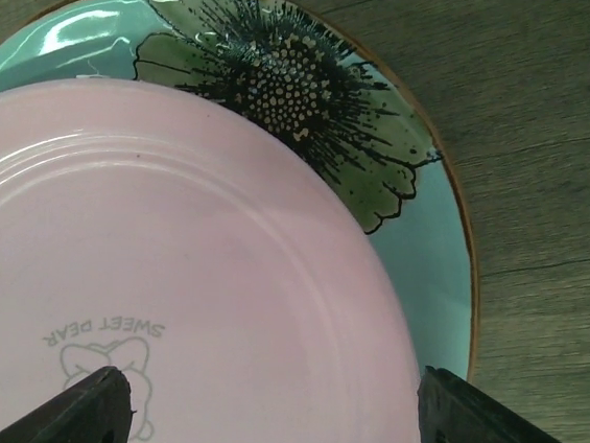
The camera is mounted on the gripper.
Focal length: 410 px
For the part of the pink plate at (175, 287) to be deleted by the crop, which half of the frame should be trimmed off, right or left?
left
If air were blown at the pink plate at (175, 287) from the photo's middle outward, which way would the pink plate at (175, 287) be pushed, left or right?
left
